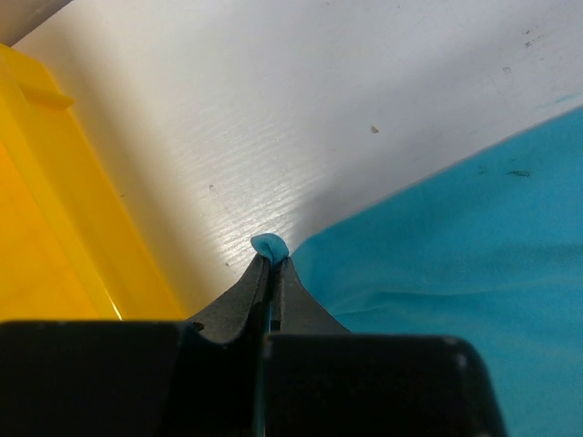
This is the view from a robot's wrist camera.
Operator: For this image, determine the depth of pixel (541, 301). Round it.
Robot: Around 18 centimeters.
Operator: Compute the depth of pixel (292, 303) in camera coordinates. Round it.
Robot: Around 9 centimeters.
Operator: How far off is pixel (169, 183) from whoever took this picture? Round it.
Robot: Around 20 centimeters.
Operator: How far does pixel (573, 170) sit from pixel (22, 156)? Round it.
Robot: Around 24 centimeters.
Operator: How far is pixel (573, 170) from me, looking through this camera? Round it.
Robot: Around 17 centimeters.
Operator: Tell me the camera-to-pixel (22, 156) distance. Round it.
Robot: Around 14 centimeters.
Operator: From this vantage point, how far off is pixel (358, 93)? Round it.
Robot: Around 18 centimeters.
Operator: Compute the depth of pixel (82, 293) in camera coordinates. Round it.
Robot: Around 21 centimeters.
